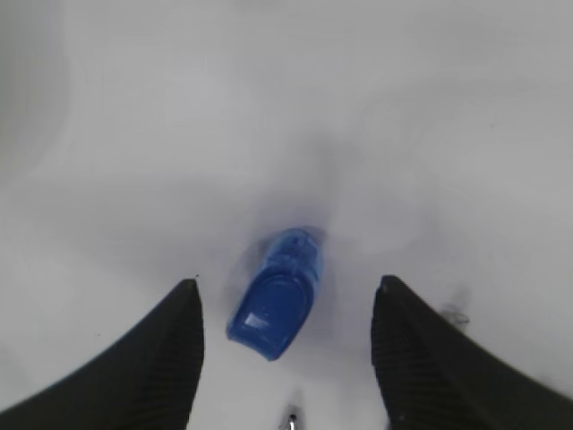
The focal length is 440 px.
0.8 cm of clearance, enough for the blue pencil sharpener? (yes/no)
No.
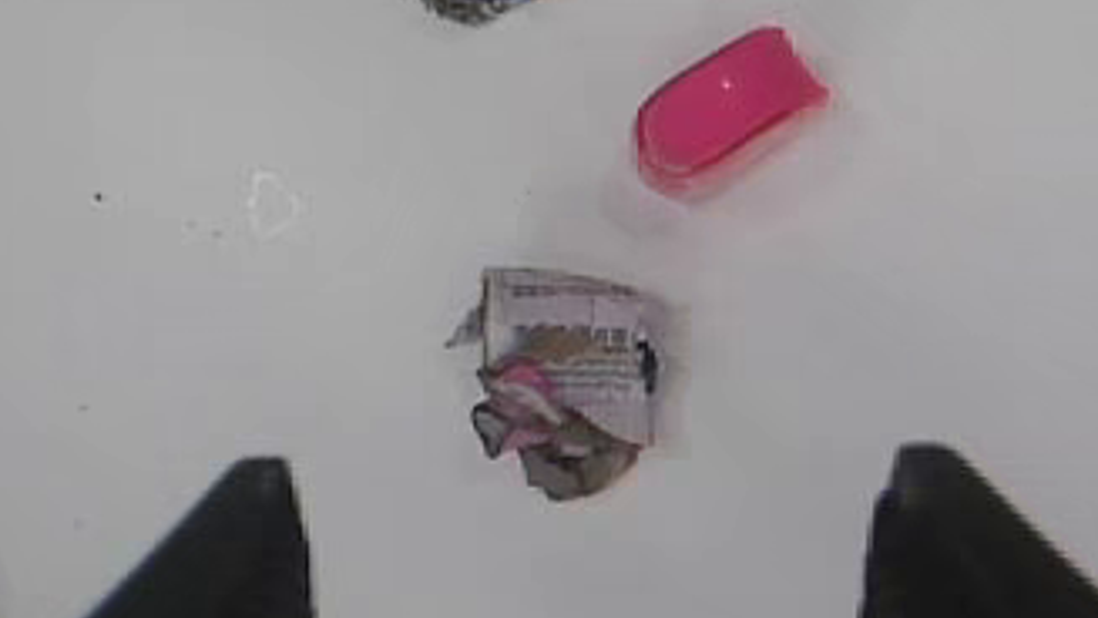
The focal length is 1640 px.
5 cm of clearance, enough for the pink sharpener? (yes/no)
Yes.
